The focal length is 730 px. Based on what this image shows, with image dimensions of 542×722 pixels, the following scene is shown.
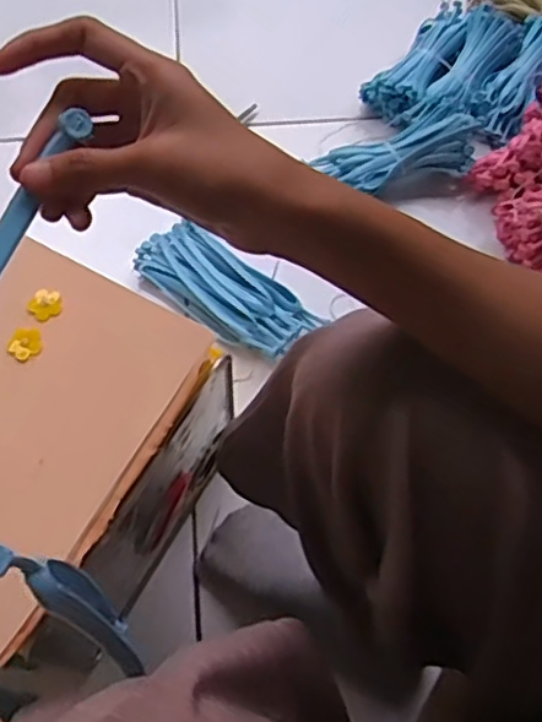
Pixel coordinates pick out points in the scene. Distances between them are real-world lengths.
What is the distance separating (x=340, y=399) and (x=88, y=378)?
0.770ft

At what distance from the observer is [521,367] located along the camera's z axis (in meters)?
0.34

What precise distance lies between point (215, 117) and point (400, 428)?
0.17m

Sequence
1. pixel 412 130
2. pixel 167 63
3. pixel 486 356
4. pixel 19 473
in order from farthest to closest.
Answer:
pixel 412 130, pixel 19 473, pixel 486 356, pixel 167 63

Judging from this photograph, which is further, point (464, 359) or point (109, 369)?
point (109, 369)

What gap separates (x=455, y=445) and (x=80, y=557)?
245mm

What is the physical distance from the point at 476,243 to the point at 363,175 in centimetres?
20.7

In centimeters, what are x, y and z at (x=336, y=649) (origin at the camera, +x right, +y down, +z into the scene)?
(5.3, 22.9, 63.9)

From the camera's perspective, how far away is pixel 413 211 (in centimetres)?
89.8

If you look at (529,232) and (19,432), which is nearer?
(19,432)

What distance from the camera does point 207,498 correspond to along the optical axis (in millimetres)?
725

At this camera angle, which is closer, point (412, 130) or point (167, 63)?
point (167, 63)

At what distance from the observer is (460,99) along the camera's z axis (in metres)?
0.82

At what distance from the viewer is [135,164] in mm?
274

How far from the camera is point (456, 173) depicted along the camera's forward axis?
82.5 cm

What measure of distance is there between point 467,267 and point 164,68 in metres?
0.16

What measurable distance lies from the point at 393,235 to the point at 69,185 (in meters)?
0.13

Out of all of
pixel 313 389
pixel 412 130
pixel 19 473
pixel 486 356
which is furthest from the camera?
pixel 412 130

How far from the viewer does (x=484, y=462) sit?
35.7 cm

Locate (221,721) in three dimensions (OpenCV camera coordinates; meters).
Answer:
(-0.019, 0.134, 0.302)

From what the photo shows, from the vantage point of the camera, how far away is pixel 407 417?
346 mm

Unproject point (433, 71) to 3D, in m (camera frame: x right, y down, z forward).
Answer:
(0.204, -0.361, 0.872)

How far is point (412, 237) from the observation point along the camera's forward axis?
311 millimetres
